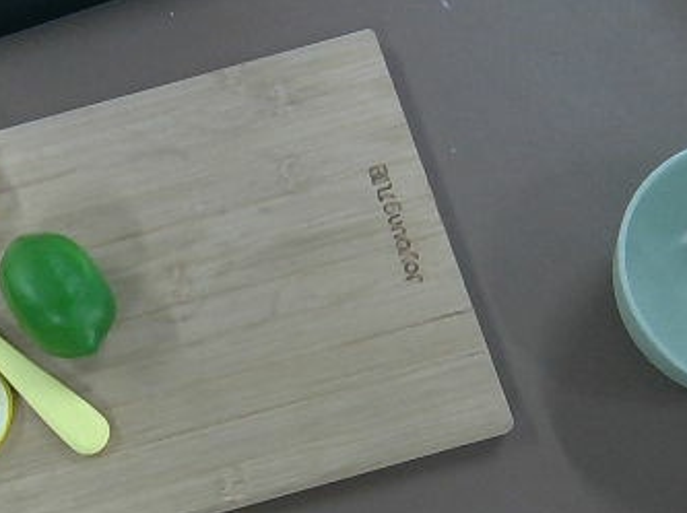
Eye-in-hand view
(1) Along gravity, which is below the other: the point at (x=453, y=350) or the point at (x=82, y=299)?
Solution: The point at (x=453, y=350)
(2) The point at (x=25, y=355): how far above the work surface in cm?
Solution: 1.8 cm
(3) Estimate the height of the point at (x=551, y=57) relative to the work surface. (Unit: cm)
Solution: 0.0 cm
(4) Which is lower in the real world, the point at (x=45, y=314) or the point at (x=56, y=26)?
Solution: The point at (x=56, y=26)
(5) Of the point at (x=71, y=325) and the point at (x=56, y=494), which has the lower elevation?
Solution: The point at (x=56, y=494)
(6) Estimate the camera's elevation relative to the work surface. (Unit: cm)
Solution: 48.9 cm
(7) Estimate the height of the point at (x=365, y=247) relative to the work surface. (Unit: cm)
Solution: 1.5 cm
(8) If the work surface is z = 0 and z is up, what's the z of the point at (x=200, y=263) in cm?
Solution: 1.5 cm
